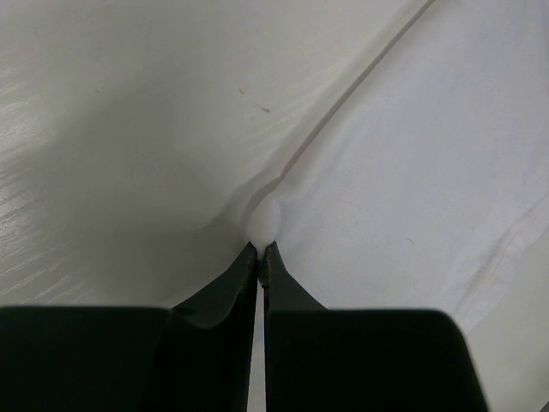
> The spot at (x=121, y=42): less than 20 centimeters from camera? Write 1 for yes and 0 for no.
1
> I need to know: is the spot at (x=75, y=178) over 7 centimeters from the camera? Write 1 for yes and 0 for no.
1
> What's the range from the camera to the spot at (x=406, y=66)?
16 centimeters
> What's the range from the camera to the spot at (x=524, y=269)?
26 centimeters
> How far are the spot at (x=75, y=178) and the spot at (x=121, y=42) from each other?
5 centimeters
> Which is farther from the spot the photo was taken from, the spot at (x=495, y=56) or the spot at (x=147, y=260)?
The spot at (x=495, y=56)
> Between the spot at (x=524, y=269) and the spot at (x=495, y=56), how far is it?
17 centimeters
